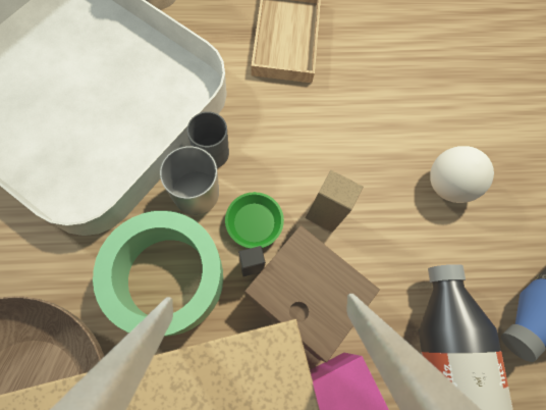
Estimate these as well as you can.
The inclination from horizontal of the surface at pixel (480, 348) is 1°.
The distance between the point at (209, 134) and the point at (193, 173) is 2 inches.
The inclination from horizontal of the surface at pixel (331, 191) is 1°.
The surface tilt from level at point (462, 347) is 23°.
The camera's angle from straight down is 19°.
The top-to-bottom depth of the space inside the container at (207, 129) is 2 inches.
